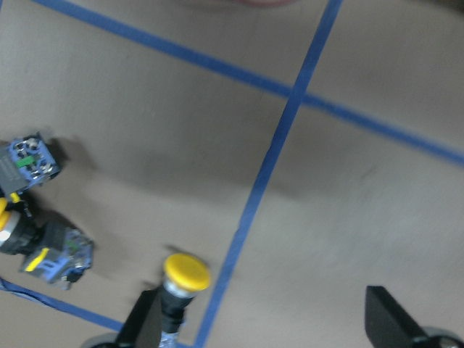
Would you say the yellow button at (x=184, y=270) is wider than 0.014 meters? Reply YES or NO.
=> YES.
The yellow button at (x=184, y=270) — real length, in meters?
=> Maybe 0.040 meters.
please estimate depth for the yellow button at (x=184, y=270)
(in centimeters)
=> Its depth is about 26.7 centimeters.
